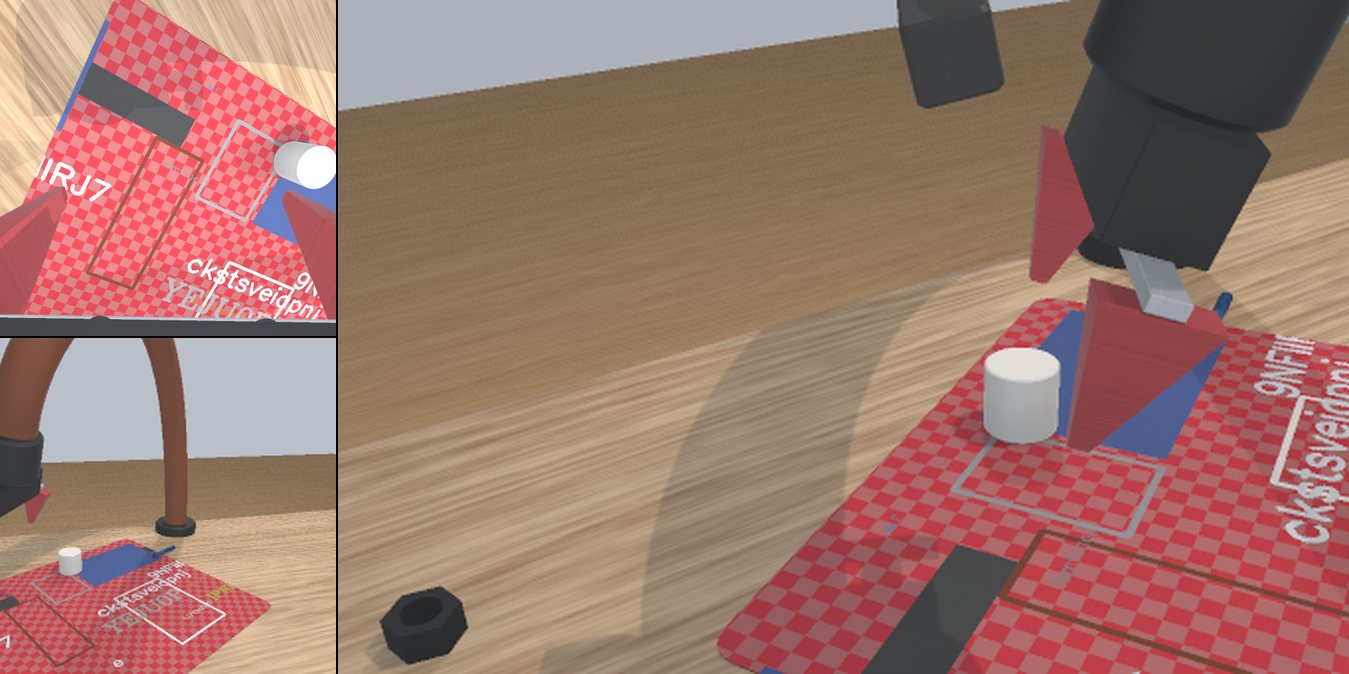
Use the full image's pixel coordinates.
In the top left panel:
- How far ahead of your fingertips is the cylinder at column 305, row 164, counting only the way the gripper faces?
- Estimated 81mm.
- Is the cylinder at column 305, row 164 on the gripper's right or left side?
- Right.
